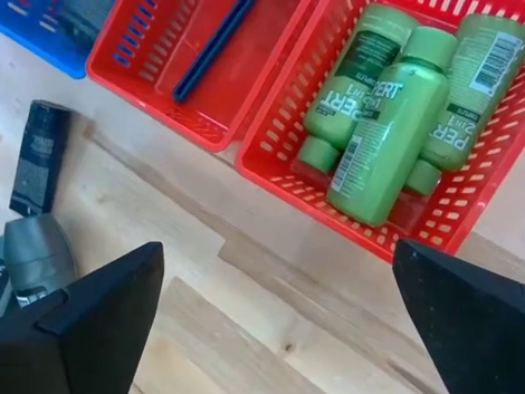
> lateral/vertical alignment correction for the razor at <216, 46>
0.04 m to the left and 0.07 m up, roughly.
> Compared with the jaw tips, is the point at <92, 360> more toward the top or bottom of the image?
The point at <92, 360> is closer to the bottom edge than the jaw tips.
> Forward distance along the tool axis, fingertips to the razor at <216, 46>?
0.18 m from the fingertips.
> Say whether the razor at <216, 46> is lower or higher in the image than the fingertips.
The razor at <216, 46> is higher in the image.
